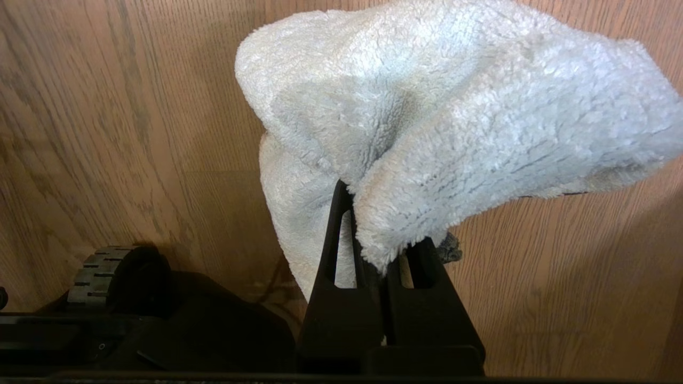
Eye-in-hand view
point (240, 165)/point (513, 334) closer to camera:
Point (240, 165).
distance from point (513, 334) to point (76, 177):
0.732 meters.
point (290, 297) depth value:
0.557 meters.
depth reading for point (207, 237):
0.515 meters.
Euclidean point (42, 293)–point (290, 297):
0.418 meters.
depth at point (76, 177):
0.479 meters.
